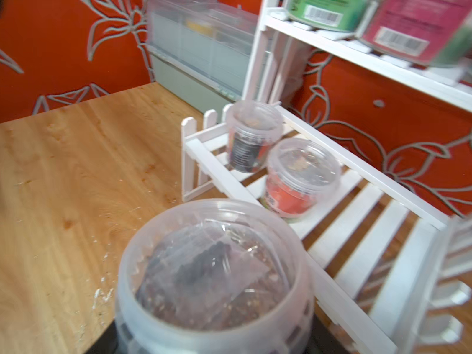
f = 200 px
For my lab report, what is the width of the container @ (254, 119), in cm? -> 5.9 centimetres
